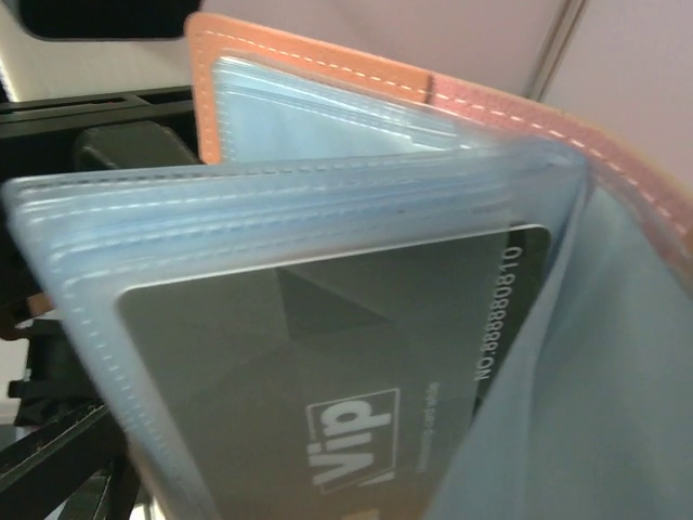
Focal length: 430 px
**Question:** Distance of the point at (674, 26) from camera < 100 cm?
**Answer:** yes

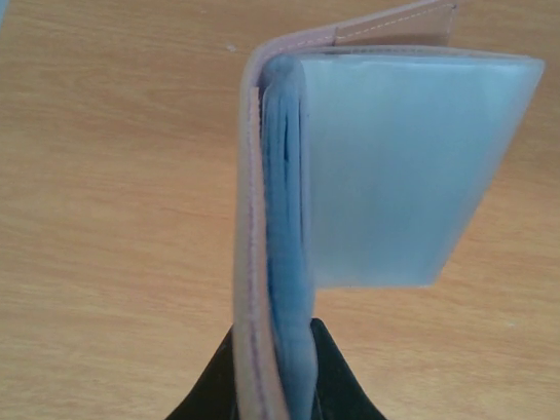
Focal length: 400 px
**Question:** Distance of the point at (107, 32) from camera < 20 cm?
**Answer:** no

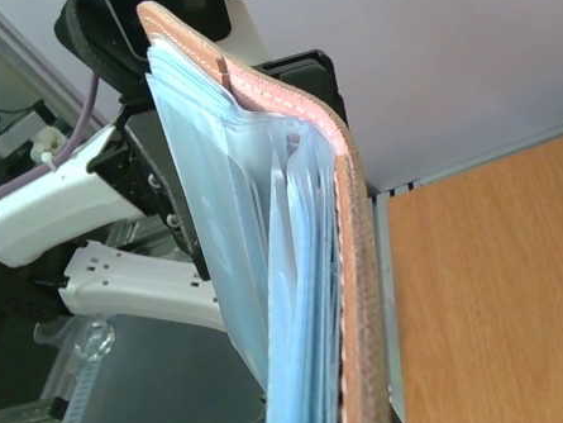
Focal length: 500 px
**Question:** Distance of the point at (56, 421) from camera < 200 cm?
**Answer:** yes

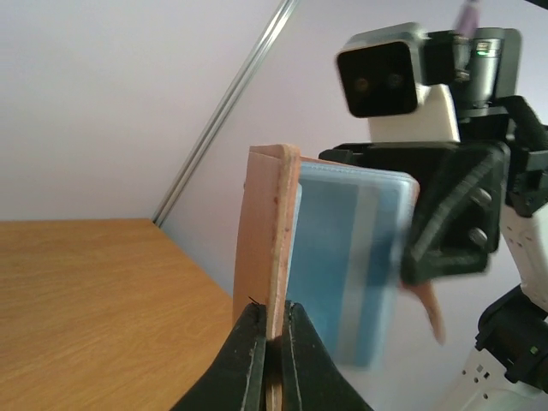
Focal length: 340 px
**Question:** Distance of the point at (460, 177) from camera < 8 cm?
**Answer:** no

